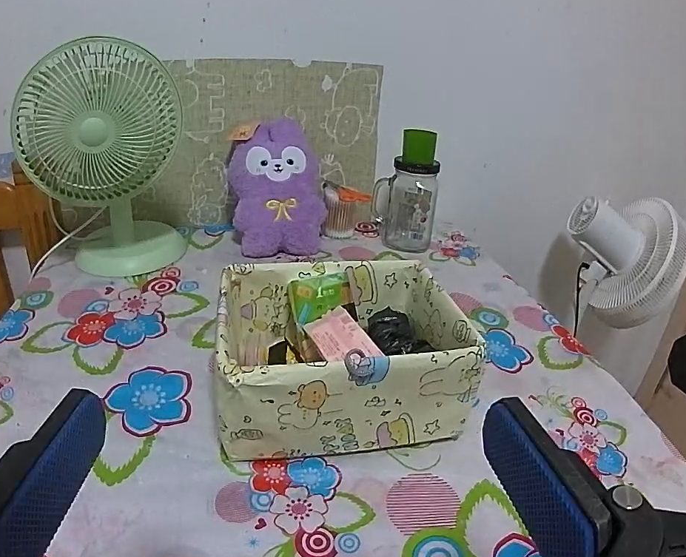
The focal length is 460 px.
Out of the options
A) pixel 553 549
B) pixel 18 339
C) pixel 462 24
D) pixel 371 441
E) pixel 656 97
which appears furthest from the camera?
pixel 656 97

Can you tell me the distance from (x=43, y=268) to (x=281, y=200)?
378mm

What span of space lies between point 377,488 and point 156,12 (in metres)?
0.707

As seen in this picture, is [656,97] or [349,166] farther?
[656,97]

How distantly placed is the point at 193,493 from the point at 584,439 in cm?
34.7

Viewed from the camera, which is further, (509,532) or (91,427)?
(509,532)

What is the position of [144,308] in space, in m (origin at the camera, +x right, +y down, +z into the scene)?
(-0.238, 0.038, 0.512)

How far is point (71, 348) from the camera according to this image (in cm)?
42.5

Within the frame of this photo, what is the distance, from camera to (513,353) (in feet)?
1.609

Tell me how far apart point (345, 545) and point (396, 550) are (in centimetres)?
3.5

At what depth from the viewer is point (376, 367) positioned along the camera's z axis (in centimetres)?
30.4

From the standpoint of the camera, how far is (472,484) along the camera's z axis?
32.7 centimetres

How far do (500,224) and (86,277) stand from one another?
2.560ft

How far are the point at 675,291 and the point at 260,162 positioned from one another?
0.794 metres

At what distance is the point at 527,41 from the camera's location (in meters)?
0.746

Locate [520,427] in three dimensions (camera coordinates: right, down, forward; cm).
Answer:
(4.3, 3.5, 9.9)

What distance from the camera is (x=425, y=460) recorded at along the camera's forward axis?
347mm

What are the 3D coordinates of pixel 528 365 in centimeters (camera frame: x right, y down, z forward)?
(20.7, 9.6, 47.1)

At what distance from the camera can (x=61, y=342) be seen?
1.412 feet

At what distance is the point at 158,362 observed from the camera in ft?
1.403

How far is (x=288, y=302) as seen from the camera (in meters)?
0.434

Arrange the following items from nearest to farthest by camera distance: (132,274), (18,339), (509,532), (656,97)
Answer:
1. (509,532)
2. (18,339)
3. (132,274)
4. (656,97)

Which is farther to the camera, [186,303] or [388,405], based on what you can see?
[186,303]
